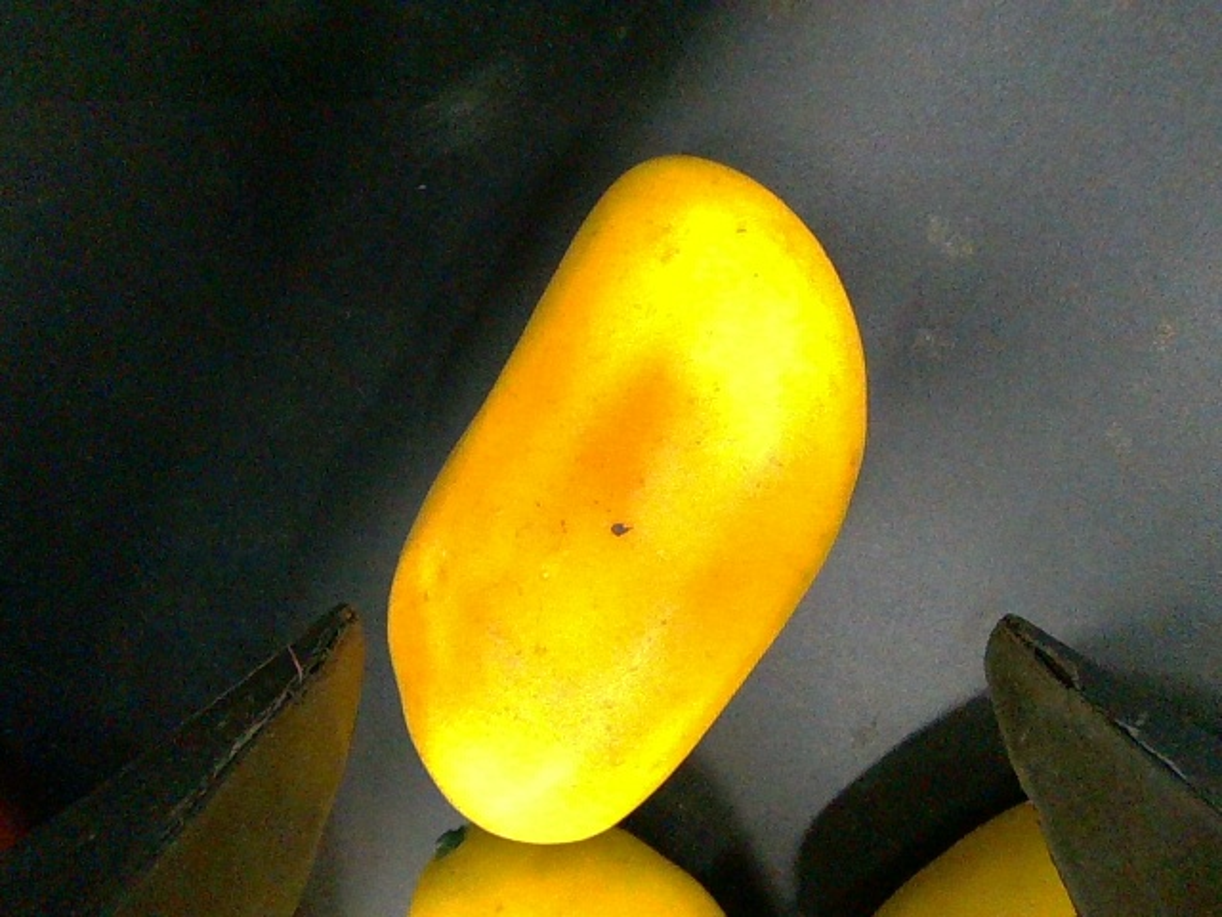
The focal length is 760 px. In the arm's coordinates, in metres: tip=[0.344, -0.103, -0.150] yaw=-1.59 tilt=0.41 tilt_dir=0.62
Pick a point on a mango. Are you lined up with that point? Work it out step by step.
Mango: pixel (631, 476)
Spot straight below the gripper: (681, 615)
Error right in the image ≈ -0.007 m
Error up in the image ≈ 0.019 m
Image right, in the arm's axes = (cos(yaw), sin(yaw)) = (cos(-1.59), sin(-1.59)) = (-0.019, -1.000)
Image up, in the arm's axes = (-sin(yaw), cos(yaw)) = (1.000, -0.019)
Move = error right · image right + error up · image up = -0.007 · (-0.019, -1.000) + 0.019 · (1.000, -0.019) = (0.019, 0.007) m
Goal = tip + move = (0.344, -0.103) + (0.019, 0.007) = (0.363, -0.096) m
Length of the move = √(0.019² + 0.007²) = 0.02025 m
Lined up (within 0.02 m)? 0.02025 ≥ 0.02, so no
